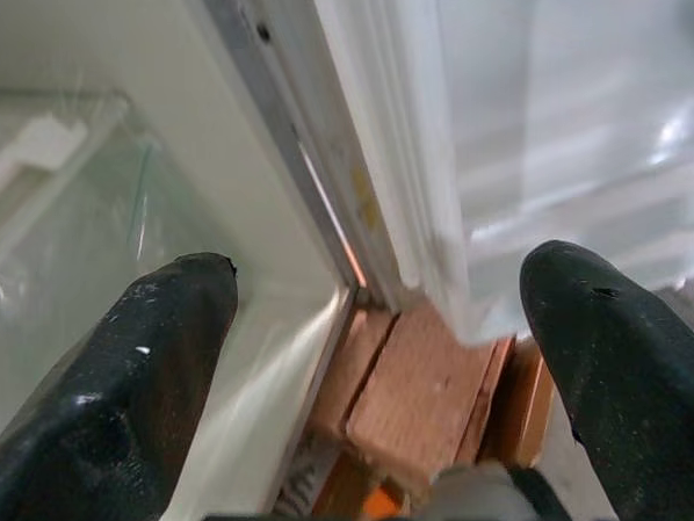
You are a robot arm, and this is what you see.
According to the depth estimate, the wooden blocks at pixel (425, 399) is 43.2 cm from the camera.
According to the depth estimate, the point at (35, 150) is 25.3 cm from the camera.
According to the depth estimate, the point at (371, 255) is 38.4 cm from the camera.
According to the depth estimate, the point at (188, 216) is 37.3 cm from the camera.
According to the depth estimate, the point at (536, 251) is 10.0 cm from the camera.
